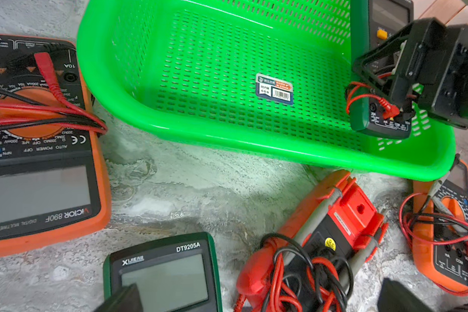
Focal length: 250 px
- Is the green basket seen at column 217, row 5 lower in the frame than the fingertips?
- no
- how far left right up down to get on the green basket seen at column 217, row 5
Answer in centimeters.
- left 5.9 cm; up 9.5 cm
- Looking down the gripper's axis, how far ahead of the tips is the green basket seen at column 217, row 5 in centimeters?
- approx. 33.5 cm
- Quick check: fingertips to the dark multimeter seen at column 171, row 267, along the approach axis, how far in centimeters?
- approx. 8.2 cm
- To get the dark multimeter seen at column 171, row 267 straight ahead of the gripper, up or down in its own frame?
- down
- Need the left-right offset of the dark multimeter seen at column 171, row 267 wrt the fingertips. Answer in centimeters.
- left 7.2 cm
